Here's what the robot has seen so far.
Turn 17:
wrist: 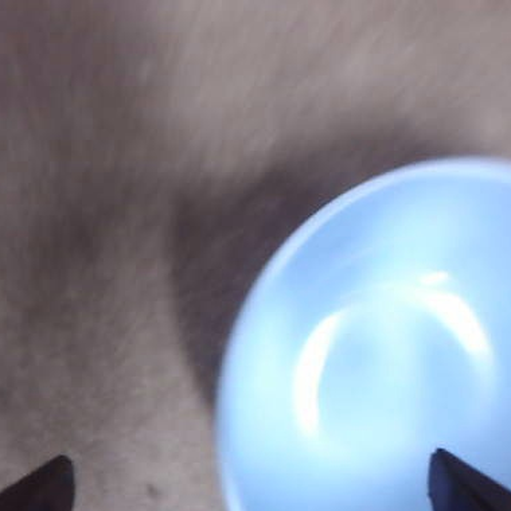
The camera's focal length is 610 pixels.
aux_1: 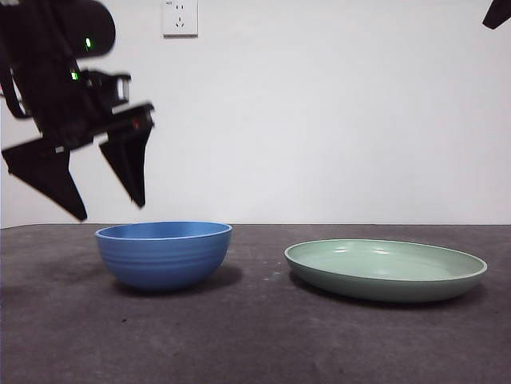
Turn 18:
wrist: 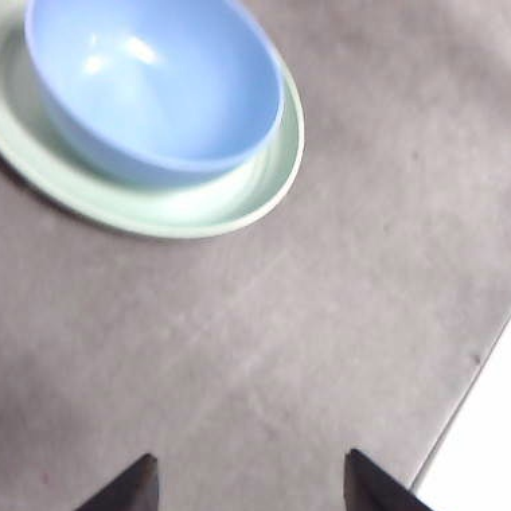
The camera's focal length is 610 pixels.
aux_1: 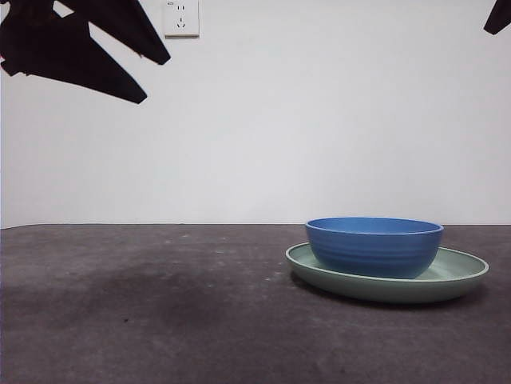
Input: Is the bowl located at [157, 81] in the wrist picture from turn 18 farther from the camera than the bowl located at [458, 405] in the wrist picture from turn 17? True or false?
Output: true
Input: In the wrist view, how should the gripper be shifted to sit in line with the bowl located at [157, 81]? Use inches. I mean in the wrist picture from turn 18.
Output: left 2.4 inches, then up 3.1 inches
